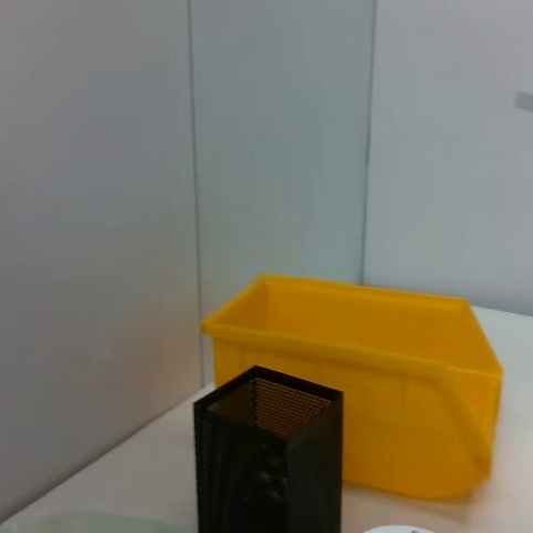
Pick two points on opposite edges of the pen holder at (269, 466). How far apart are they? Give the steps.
Physical size ≈ 9.7 cm
Edges: (194, 449), (342, 449)
Size in pixels = 342 − 194 = 148 px
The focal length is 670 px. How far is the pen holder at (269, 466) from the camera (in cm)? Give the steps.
Distance = focal length × physical size ÷ size in pixels = 670 × 9.7 ÷ 148 = 43.9 cm
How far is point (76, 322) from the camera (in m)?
0.53
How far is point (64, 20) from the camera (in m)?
0.47
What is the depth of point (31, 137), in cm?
46.2
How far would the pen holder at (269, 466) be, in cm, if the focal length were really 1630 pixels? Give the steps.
Distance = focal length × physical size ÷ size in pixels = 1630 × 9.7 ÷ 148 = 106.8 cm
